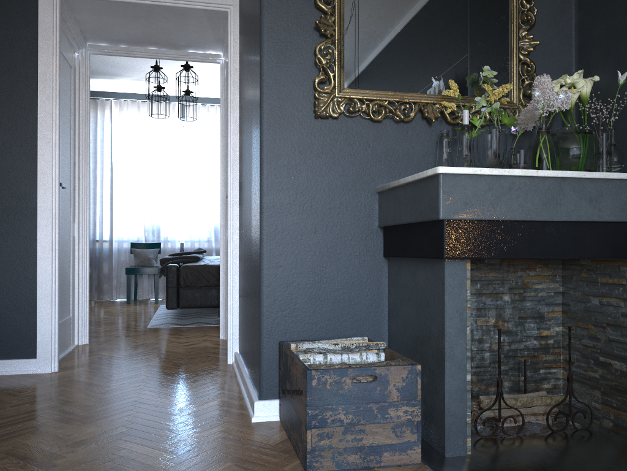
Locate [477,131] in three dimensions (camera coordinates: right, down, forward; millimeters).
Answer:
(691, -473, 2283)

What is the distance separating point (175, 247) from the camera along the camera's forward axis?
302 inches

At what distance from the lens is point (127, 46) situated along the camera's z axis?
4100 millimetres

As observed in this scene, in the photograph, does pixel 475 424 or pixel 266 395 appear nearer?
pixel 475 424

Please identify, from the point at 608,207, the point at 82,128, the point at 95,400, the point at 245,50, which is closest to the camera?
the point at 608,207

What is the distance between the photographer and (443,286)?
1.84m

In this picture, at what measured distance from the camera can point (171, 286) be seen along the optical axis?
495 cm

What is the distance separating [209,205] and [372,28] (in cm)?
570

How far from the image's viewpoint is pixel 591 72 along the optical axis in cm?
247

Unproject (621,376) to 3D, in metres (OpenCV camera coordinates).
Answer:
(1.22, 0.53, 2.15)

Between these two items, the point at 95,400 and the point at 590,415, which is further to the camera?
the point at 95,400

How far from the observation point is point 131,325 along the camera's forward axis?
4.98 m

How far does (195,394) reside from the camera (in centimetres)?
264

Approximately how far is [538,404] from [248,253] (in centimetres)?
146

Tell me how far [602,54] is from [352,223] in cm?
134

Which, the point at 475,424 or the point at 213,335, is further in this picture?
the point at 213,335

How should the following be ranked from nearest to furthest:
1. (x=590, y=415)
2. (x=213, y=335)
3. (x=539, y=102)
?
(x=539, y=102), (x=590, y=415), (x=213, y=335)

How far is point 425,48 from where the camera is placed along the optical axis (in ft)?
7.85

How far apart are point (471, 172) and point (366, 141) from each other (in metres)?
0.67

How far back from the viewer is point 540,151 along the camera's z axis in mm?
2182

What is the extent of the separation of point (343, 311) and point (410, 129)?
2.80ft

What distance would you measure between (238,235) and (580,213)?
2.00 meters

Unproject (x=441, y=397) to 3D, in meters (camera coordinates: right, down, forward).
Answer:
(0.44, 0.52, 1.85)
